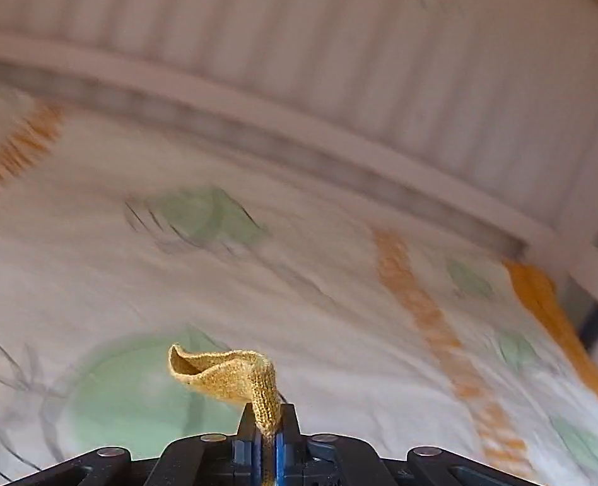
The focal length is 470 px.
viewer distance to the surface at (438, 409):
22.4 inches
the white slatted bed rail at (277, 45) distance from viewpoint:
42.2 inches
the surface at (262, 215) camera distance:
38.3 inches
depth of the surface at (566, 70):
45.3 inches
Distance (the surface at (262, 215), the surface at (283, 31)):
18.4 inches
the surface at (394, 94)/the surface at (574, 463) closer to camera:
the surface at (574, 463)
